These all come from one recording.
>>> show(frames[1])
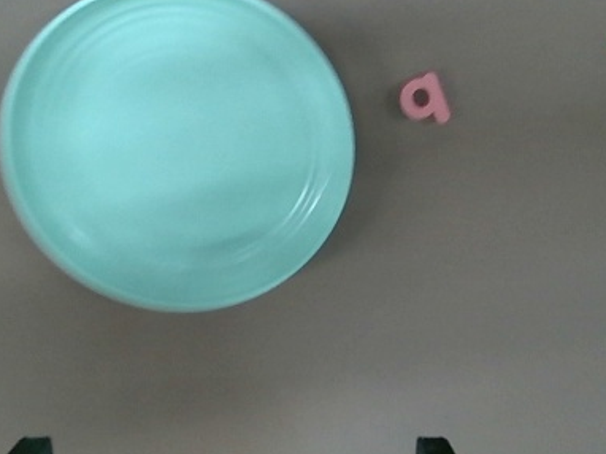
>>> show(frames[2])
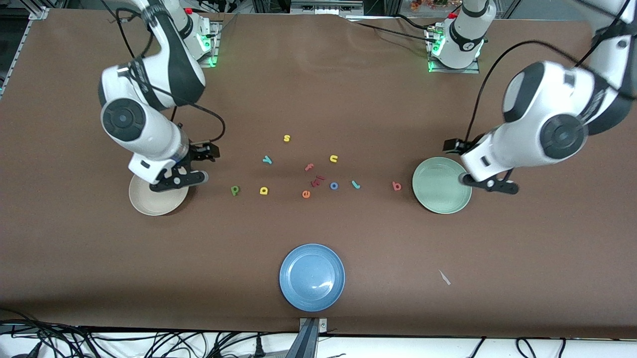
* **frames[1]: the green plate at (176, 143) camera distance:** 14.1 in
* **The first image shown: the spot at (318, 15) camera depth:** 13.5 in
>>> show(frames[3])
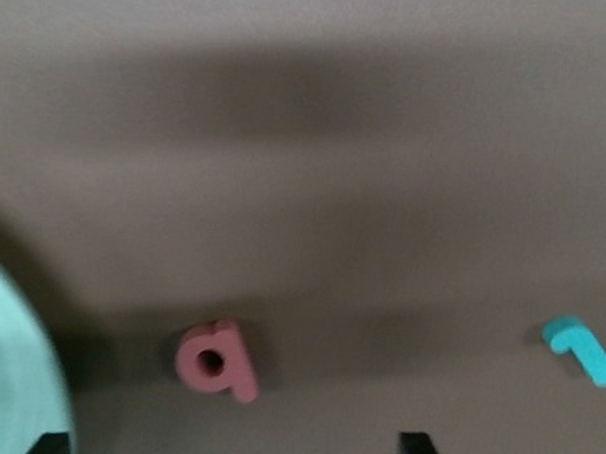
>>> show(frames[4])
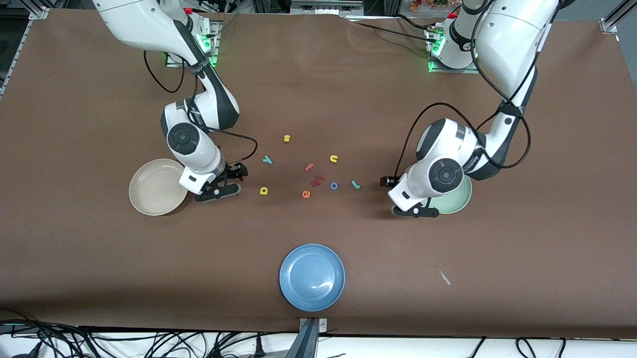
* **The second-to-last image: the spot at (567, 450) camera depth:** 10.2 in
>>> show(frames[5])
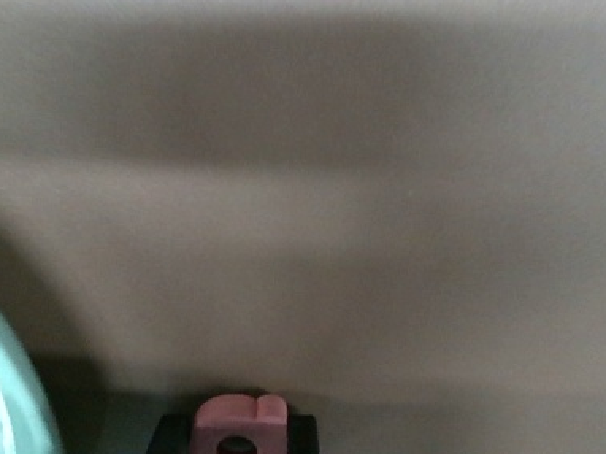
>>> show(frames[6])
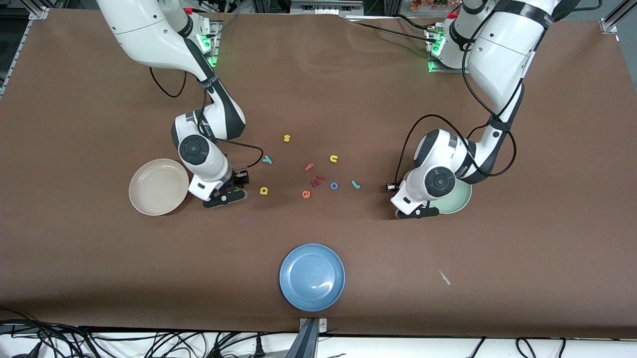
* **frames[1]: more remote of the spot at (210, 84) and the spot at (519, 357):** The spot at (519, 357)
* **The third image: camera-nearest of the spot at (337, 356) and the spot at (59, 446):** The spot at (59, 446)
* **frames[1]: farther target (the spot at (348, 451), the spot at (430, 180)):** The spot at (348, 451)
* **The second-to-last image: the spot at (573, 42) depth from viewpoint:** 5.0 in
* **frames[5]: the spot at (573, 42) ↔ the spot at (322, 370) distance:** 3.7 in
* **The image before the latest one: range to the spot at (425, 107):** 5.2 in
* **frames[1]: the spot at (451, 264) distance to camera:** 16.6 in
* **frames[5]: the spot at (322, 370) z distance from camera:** 6.1 in
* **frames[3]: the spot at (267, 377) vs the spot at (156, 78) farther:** The spot at (267, 377)
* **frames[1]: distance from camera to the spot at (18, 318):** 15.9 in
